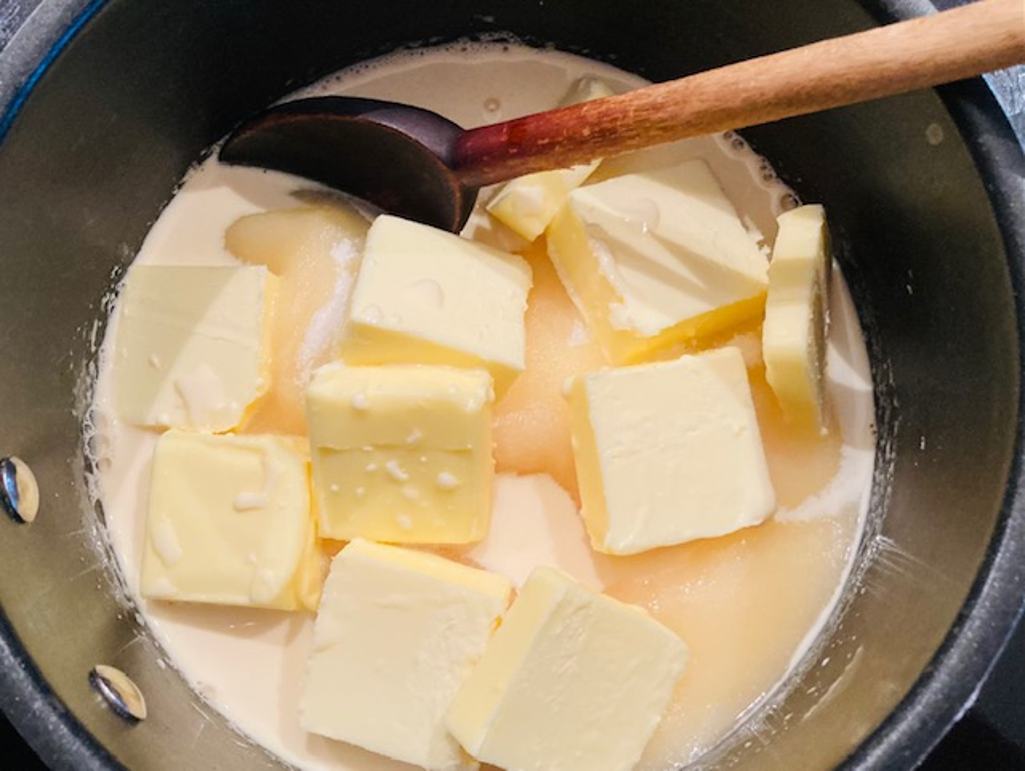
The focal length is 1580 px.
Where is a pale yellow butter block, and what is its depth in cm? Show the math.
Pixel: (799, 314)
Endpoints: (798, 425), (801, 207)
Size in pixels = √((801 − 798)² + (425 − 207)²) = 218 px
Actual size ≈ 4.5 cm
Depth = focal length × actual size ÷ size in pixels = 1580 × 4.5 ÷ 218 = 32.6 cm
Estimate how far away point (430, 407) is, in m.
0.318
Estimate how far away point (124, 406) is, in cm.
34.8
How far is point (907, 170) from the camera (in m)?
0.316
